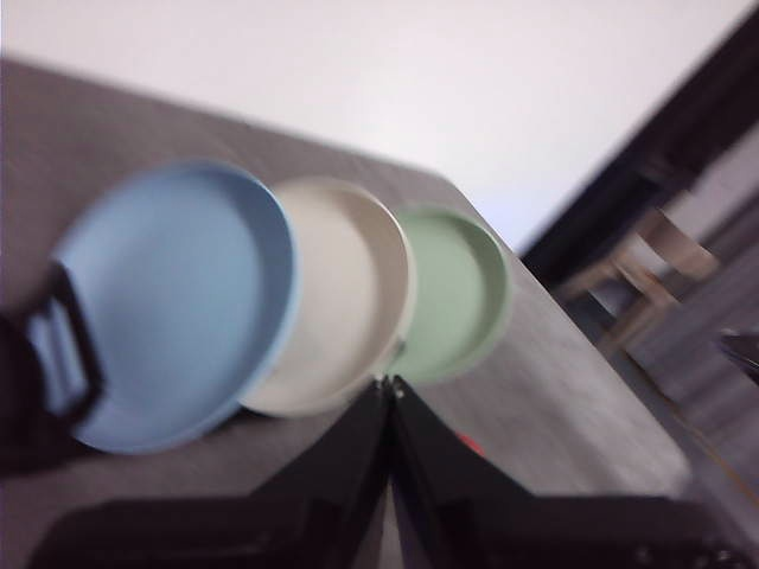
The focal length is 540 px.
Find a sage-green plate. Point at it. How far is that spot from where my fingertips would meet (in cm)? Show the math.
Where the fingertips would meet: pixel (387, 394), depth ≈ 13.3 cm
Sage-green plate: pixel (463, 272), depth ≈ 58.4 cm
Forward = object depth − fingertip depth = 58.4 − 13.3 = 45.1 cm
Right of the fingertips ≈ 8.1 cm
Down from the fingertips ≈ -4.1 cm
Distance = √(forward² + right² + down²) = √(45.1² + 8.1² + (-4.1)²) = 46.0 cm
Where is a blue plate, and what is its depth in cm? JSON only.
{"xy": [180, 261], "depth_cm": 38.3}
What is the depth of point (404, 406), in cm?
11.3
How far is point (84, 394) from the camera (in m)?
0.316
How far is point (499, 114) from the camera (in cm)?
116.3
